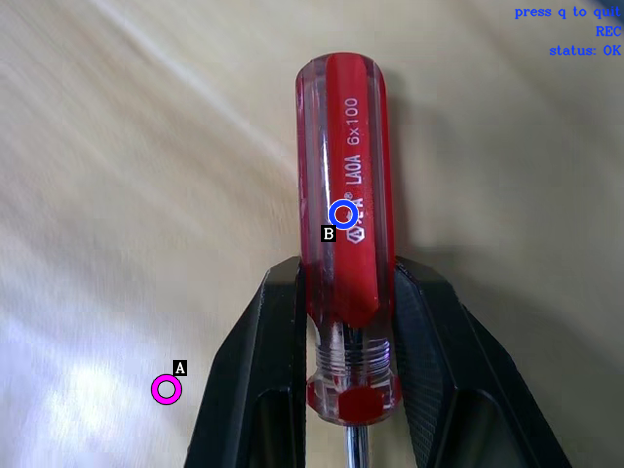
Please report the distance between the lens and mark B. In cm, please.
8.8
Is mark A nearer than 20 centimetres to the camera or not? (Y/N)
Y.
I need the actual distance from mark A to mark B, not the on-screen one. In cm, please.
6.9
